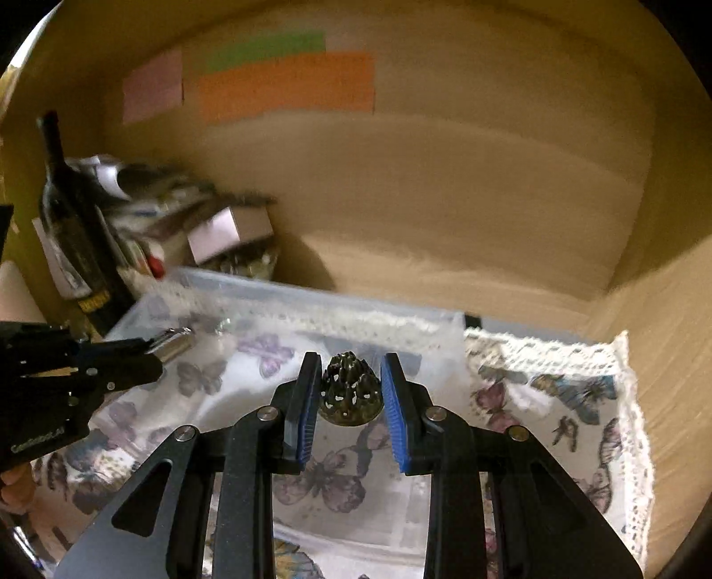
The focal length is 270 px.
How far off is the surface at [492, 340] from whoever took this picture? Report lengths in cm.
That's 25 centimetres.
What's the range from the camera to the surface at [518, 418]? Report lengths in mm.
The camera is 185 millimetres from the surface at [518, 418].
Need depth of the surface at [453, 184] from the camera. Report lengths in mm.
236 millimetres or so.
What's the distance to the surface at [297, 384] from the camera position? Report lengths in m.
Approximately 0.10 metres.
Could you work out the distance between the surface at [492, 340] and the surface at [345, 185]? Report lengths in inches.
9 inches
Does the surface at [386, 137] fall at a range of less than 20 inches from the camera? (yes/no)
Yes.
